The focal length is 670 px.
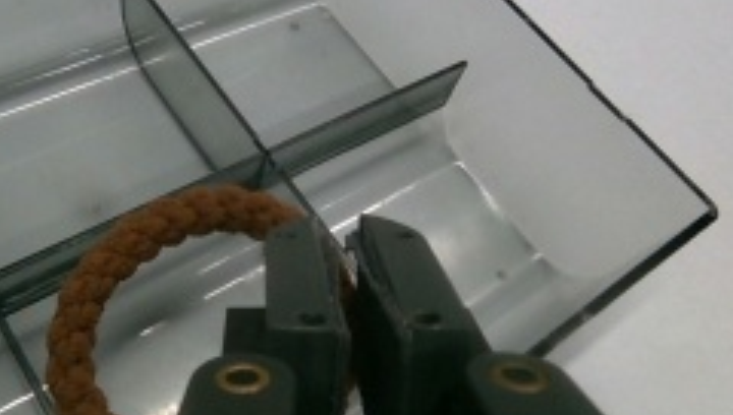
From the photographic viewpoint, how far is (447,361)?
76mm

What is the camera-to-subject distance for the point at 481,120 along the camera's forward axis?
172 millimetres

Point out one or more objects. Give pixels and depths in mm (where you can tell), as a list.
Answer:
- organizer box (566, 175): 160 mm
- braided ring (126, 312)

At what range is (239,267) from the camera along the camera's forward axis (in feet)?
0.481

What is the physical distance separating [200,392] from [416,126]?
0.129 meters

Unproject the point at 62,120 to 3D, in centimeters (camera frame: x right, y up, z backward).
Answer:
(-7.2, 2.1, -14.9)

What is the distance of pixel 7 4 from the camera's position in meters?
0.157

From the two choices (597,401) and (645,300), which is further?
(645,300)

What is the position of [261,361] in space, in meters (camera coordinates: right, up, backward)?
(-0.011, -0.017, -0.070)

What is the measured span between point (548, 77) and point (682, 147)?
0.281 feet

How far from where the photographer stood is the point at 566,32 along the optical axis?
23.0 cm

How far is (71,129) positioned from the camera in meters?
0.149

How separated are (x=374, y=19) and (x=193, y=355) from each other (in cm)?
10.4

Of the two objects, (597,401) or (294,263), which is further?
(597,401)

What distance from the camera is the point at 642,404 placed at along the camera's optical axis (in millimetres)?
163

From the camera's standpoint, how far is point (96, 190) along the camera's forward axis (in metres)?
0.143

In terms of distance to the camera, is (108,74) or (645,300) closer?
(108,74)
